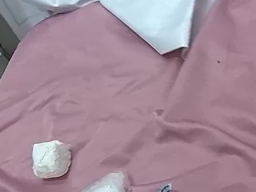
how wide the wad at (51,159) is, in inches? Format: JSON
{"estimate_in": 1.8}
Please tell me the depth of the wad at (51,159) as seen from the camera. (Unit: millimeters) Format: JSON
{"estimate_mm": 387}
